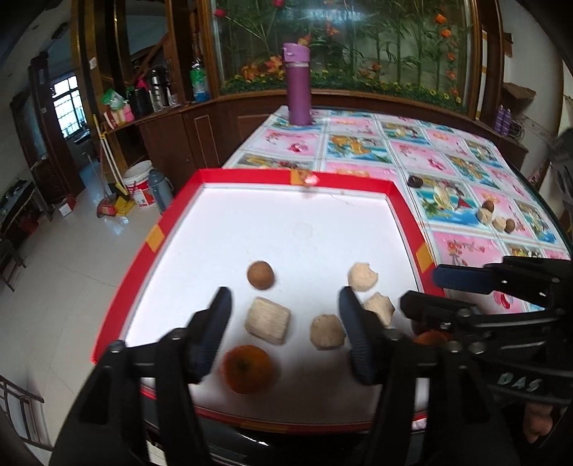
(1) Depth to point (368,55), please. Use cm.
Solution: Depth: 93cm.
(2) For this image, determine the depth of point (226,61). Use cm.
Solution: Its depth is about 107cm.
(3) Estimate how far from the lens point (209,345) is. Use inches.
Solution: Around 3in.
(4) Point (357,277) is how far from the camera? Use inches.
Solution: The depth is 7in.
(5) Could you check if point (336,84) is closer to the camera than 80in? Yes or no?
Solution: Yes
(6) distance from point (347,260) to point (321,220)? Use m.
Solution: About 0.06m.
